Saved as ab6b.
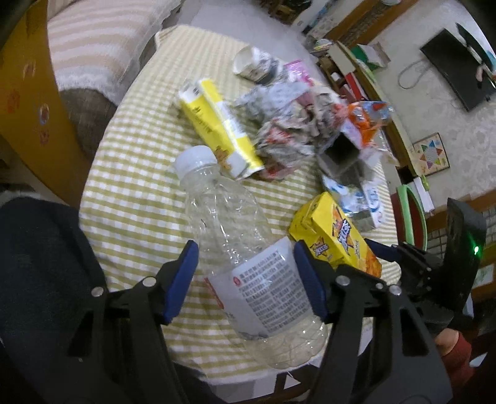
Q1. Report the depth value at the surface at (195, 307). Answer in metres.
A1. 0.131 m

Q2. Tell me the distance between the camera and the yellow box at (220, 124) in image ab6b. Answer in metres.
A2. 0.158 m

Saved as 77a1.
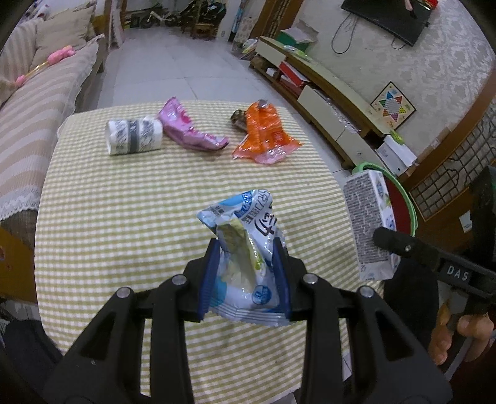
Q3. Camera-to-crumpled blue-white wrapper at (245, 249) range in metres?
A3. 0.102 m

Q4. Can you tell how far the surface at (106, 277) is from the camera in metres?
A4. 0.154 m

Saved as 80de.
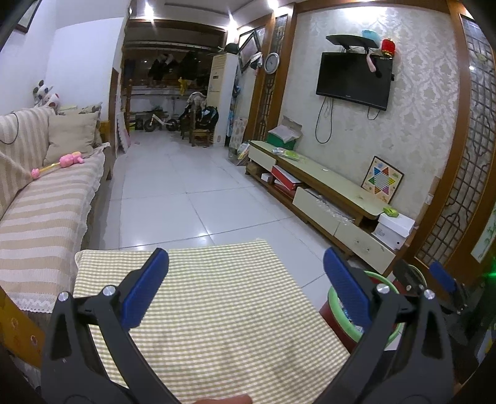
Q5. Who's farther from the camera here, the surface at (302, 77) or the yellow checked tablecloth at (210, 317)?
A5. The surface at (302, 77)

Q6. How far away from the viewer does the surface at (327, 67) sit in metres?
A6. 1.416 m

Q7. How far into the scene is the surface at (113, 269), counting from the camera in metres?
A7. 0.342 m

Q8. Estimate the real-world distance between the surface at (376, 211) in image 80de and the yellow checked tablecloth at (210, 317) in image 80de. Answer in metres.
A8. 1.182 m

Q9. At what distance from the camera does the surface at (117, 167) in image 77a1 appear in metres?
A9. 0.229 m

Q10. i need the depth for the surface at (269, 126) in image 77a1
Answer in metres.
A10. 0.299 m

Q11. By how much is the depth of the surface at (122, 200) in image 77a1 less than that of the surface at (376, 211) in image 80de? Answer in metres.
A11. 0.840 m

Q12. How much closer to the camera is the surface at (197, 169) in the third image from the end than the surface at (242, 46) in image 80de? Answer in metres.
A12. 2.489 m

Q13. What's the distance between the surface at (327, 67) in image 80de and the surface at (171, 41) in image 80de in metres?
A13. 3.125 m

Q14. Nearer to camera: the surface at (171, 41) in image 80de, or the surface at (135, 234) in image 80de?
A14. The surface at (135, 234) in image 80de

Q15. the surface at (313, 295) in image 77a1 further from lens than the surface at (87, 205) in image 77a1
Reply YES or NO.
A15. NO

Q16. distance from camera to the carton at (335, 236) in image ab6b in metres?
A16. 0.162 m

